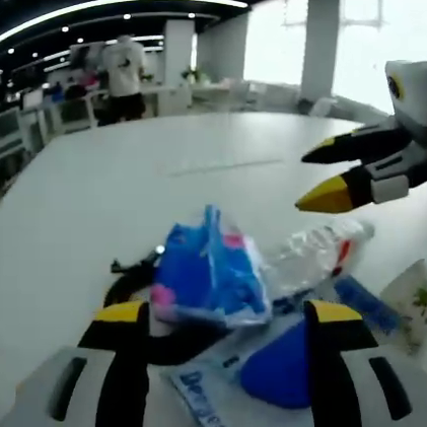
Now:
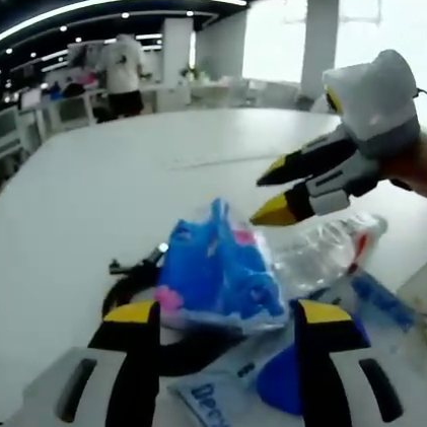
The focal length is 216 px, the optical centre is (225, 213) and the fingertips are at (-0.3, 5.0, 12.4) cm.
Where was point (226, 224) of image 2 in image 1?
[217, 229]
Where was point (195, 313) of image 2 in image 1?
[186, 309]
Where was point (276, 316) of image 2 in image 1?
[259, 313]
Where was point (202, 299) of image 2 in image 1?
[192, 297]
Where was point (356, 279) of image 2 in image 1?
[339, 282]
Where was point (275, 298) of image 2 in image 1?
[259, 297]
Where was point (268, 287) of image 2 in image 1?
[253, 287]
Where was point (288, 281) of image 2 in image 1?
[273, 282]
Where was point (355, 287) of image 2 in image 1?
[338, 289]
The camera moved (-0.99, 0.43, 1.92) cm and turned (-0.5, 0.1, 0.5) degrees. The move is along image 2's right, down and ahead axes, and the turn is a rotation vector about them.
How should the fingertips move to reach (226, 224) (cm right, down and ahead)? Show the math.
Match in image 1: (217, 229)
Lens distortion: small
Without the rotation = (217, 229) rotated by (0.5, -0.1, -0.5) degrees = (217, 227)
Shift in x = 217 - 226 = -9 px, too small to triangulate
Estimated depth ~ 20.3 cm
Right of the camera = (x - centre x) * depth / focal length = (226 - 225) * 20.3 / 216 = 0.1 cm
Down from the camera = (y - centre y) * depth / focal length = (224 - 213) * 20.3 / 216 = 1.0 cm
From the fingertips = (right, down, depth) - fingertips = (0.1, 1.0, 20.3) - (-0.3, 5.0, 12.4) = (0.4, -4.0, 7.9) cm
Is that point where the fingertips would close? no
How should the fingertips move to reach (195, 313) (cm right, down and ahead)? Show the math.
Match in image 1: (186, 309)
Lens distortion: too large to triangulate
Estimated depth ~ 13.4 cm
Right of the camera ~ -2.1 cm
Down from the camera ~ 6.8 cm
From the fingertips = (right, down, depth) - fingertips = (-2.1, 6.8, 13.4) - (-0.3, 5.0, 12.4) = (-1.8, 1.8, 1.0) cm
Is that point where the fingertips would close? no
